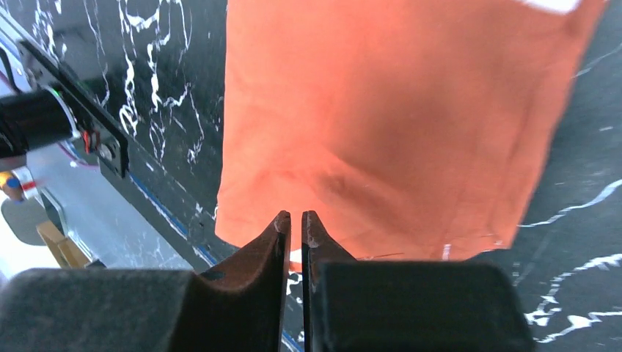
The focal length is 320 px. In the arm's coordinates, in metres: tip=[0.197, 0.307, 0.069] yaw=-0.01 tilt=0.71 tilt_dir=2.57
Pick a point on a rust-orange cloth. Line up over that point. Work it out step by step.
Rust-orange cloth: pixel (396, 97)
Where the gripper would land: (343, 177)
Offset right in the picture: about 0.024 m
Offset up in the picture: about 0.049 m
Picture right, in the arm's axes = (cos(yaw), sin(yaw)) = (cos(-0.01), sin(-0.01)) = (1.000, -0.010)
Picture up, in the arm's axes = (-sin(yaw), cos(yaw)) = (0.010, 1.000)
Move = offset right * picture right + offset up * picture up = 0.024 * (1.000, -0.010) + 0.049 * (0.010, 1.000) = (0.024, 0.049) m
Goal = tip + move = (0.197, 0.307) + (0.024, 0.049) = (0.221, 0.356) m
Length of the move = sqrt(0.024^2 + 0.049^2) = 0.055 m
Lined up already (within 0.02 m)? 0.055 >= 0.02, so no
